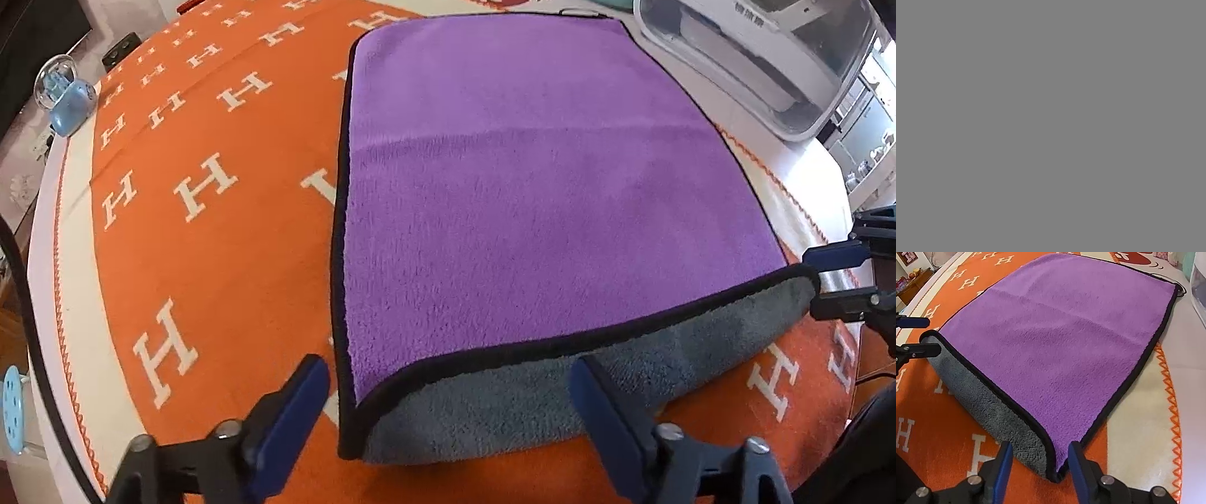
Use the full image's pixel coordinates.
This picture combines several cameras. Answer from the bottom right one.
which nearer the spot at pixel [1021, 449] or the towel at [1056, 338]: the spot at pixel [1021, 449]
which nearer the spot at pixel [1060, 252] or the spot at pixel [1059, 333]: the spot at pixel [1059, 333]
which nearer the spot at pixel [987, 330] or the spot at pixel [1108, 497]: the spot at pixel [1108, 497]
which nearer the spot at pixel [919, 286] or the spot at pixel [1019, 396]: the spot at pixel [1019, 396]
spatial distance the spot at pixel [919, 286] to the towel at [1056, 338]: 2542mm
